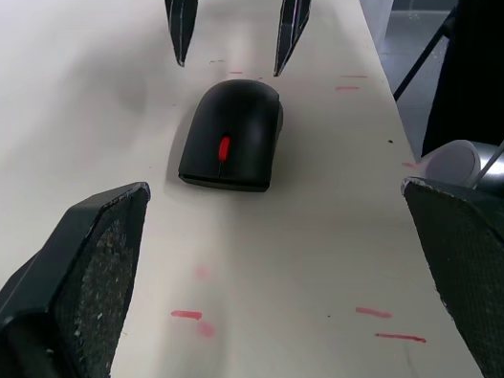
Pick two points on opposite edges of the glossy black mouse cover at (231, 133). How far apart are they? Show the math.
Physical size ≈ 5.8 cm
Edges: (191, 125), (276, 143)
Size in the image = √((276 − 191)² + (143 − 125)²) = 87 px
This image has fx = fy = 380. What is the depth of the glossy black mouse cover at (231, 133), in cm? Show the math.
Depth = focal length × physical size ÷ size in the image = 380 × 5.8 ÷ 87 = 25.3 cm
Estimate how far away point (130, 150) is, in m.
0.277
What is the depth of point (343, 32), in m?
0.396
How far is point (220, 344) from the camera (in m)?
0.172
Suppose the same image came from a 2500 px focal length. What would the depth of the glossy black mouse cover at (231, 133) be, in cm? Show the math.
Depth = focal length × physical size ÷ size in the image = 2500 × 5.8 ÷ 87 = 166.7 cm
